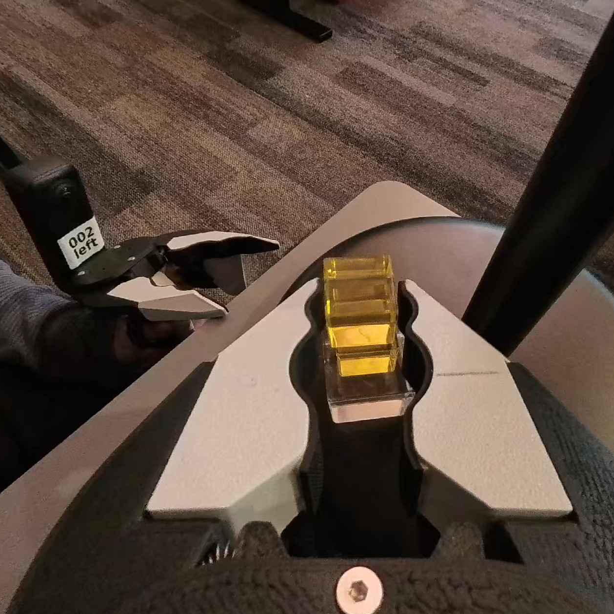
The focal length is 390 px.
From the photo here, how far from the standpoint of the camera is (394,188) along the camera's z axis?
0.325m

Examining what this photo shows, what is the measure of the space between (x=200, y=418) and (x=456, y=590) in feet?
0.184

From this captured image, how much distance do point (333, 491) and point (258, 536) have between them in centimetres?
13.7

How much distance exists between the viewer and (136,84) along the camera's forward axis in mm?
1679

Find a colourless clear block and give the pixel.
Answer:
(371, 401)

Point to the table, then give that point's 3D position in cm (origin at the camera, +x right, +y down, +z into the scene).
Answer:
[47, 510], at (-13.4, 10.9, 22.8)

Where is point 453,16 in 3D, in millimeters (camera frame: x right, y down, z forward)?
(708, -1371, 1823)

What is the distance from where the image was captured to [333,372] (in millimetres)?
163

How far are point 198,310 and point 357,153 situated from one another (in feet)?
4.132

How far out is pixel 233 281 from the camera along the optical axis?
37.0 centimetres

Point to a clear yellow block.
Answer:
[357, 292]

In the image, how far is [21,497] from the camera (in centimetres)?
23.3

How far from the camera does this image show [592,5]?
1.805m

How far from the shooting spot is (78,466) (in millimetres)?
238

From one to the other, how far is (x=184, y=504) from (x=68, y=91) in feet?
6.611

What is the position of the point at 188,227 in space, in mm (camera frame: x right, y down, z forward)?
(-343, -237, 1272)

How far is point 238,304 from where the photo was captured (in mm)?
283
